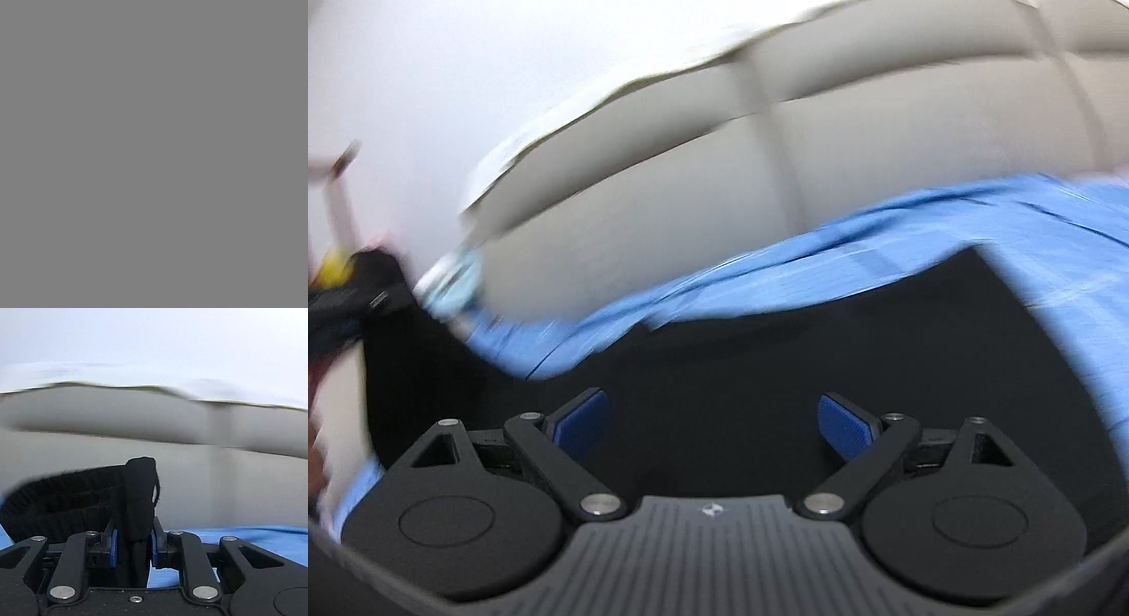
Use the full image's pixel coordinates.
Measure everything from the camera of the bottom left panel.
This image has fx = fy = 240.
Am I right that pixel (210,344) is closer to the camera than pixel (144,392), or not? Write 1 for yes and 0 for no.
0
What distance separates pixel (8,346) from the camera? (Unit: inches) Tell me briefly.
Pixel (8,346) has a depth from the camera of 28.9 inches.
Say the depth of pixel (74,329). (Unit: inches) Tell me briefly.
Looking through the camera, pixel (74,329) is about 27.8 inches away.
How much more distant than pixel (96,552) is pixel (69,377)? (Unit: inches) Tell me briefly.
The additional distance from the camera to pixel (69,377), beyond pixel (96,552), is 20.1 inches.
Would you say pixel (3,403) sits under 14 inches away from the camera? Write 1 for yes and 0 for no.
0
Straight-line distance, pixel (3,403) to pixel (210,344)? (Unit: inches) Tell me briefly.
The direct distance between pixel (3,403) and pixel (210,344) works out to 26.3 inches.
